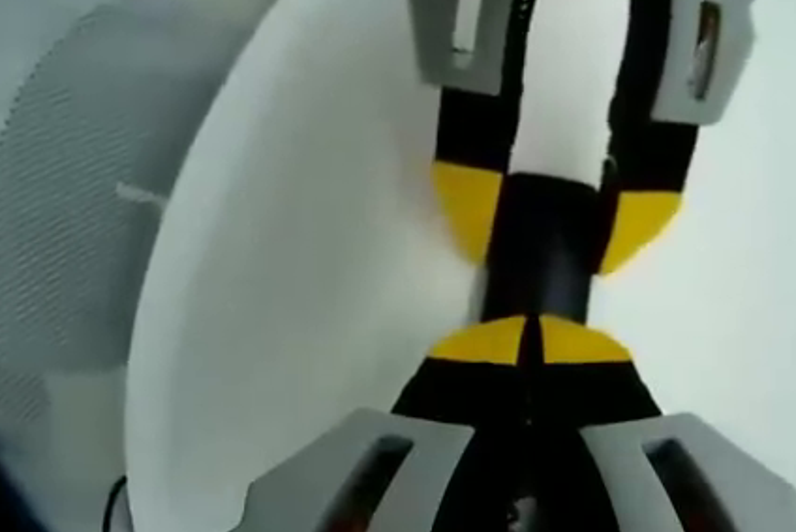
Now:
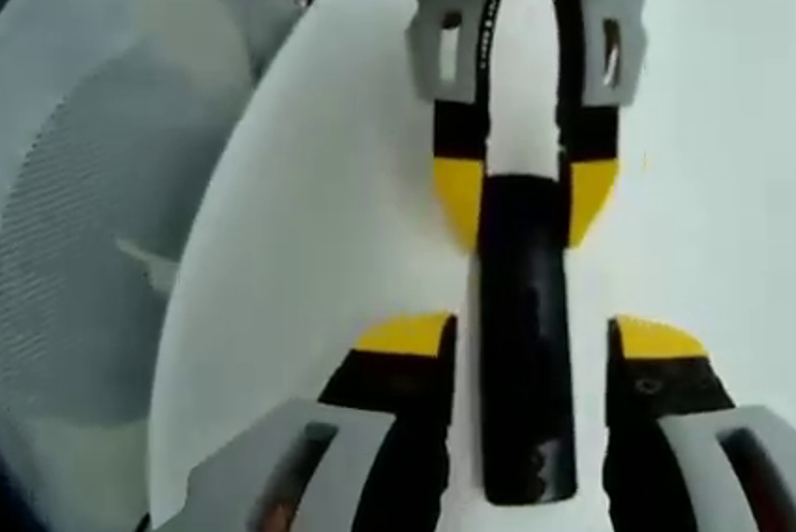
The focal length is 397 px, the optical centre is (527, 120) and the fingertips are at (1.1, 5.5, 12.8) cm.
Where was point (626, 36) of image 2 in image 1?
[727, 30]
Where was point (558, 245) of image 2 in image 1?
[587, 269]
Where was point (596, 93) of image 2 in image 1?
[672, 101]
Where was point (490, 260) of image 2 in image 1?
[499, 275]
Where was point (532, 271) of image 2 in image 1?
[548, 286]
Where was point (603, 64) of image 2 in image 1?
[689, 63]
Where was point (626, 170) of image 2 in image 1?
[685, 208]
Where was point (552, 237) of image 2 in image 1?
[581, 260]
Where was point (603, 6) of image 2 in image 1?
out of view
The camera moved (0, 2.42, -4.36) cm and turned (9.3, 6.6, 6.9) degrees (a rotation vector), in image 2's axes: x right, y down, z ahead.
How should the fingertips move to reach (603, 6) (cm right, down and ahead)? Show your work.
Same point in image 1: out of view, so can't triangulate
Estimated depth ~ 14.7 cm
Right of the camera ~ 2.9 cm
Down from the camera ~ -4.4 cm
Offset = (right, down, depth) - fingertips = (2.9, -4.4, 14.7) - (1.1, 5.5, 12.8) = (1.8, -9.9, 1.9) cm
Would the fingertips close on that exact spot? no
